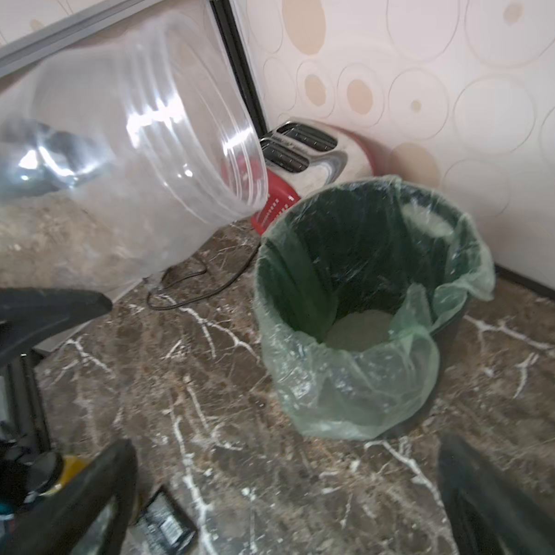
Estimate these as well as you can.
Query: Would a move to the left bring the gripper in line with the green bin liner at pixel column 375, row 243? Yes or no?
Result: No
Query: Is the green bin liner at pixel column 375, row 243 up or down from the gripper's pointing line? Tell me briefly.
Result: You'd move down.
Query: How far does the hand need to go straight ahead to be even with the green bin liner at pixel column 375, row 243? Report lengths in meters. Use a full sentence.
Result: Along the gripper's pointing direction, the green bin liner at pixel column 375, row 243 lies ahead of the fingertips by 0.305 m.
